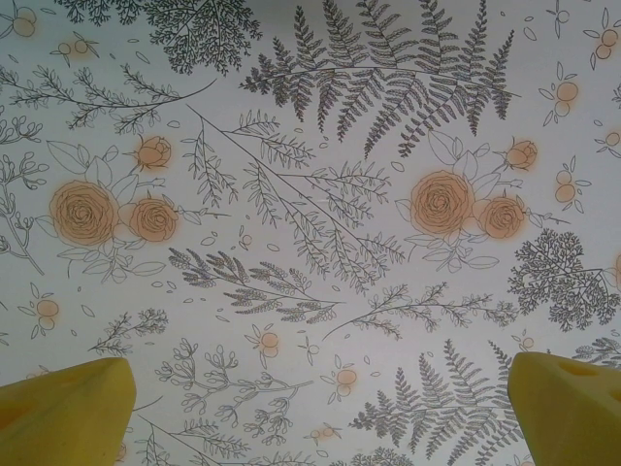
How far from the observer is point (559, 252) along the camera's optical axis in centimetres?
24.4

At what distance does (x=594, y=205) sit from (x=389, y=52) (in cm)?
16.2

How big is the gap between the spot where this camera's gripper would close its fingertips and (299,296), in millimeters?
147

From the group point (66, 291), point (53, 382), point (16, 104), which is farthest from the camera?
point (66, 291)

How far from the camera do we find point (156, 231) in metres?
0.23

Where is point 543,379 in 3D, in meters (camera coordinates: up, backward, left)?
(-0.031, -0.080, -0.049)

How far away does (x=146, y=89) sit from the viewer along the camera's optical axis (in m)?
0.21

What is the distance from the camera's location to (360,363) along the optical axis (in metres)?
0.25

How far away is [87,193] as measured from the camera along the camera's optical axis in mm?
221

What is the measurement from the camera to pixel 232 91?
0.21 metres

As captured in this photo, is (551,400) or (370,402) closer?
(551,400)

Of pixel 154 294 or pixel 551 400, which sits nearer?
pixel 551 400

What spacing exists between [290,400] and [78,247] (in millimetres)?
167

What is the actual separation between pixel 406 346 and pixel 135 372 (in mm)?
178

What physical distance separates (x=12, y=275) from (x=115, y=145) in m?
0.10

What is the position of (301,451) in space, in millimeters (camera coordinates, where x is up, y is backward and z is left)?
(-153, -262, 9)

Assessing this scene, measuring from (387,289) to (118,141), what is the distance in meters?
0.18

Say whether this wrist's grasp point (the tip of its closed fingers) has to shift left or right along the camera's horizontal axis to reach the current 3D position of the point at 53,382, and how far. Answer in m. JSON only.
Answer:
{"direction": "left", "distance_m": 0.055}

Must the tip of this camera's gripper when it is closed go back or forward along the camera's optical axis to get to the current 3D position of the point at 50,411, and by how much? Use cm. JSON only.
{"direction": "back", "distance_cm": 2.7}

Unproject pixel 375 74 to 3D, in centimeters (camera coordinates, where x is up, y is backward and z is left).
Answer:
(9.2, -21.7, -3.5)

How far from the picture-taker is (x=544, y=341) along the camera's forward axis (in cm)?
25.5

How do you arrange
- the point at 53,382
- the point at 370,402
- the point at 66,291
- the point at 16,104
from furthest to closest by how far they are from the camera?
the point at 370,402, the point at 66,291, the point at 16,104, the point at 53,382

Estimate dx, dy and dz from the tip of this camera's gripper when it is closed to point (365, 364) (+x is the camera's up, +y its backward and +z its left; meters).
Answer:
(-0.053, -0.158, -0.033)

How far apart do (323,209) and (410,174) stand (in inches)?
2.25

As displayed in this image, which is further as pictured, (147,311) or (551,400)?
(147,311)

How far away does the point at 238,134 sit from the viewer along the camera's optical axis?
22.0 cm

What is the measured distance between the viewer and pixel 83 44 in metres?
0.21
